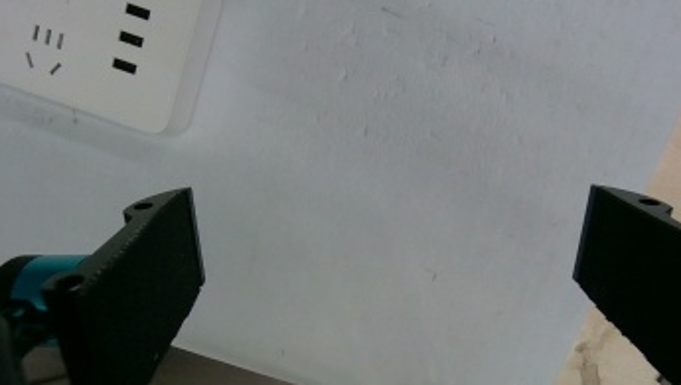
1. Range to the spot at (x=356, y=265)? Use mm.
265 mm
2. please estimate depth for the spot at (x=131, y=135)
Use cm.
25.7 cm
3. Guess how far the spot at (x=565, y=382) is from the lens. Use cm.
29.0 cm
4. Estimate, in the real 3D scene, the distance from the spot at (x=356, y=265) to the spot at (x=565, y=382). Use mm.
172 mm
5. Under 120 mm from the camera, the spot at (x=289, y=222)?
no
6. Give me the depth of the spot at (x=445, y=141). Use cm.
25.4 cm
